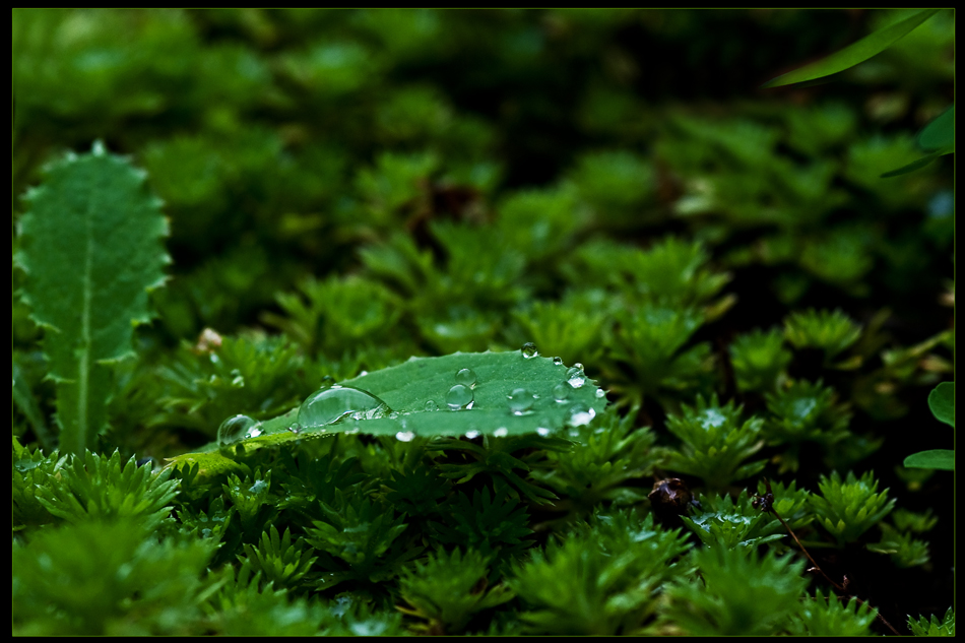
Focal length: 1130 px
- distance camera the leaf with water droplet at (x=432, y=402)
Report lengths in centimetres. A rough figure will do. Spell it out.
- thirteen centimetres
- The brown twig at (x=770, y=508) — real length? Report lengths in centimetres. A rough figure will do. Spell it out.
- two centimetres
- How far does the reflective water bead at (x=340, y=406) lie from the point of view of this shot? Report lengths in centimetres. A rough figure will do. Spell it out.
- fourteen centimetres
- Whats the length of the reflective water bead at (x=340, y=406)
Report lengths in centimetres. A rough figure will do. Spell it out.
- one centimetre
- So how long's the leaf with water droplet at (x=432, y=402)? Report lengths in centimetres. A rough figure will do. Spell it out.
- five centimetres
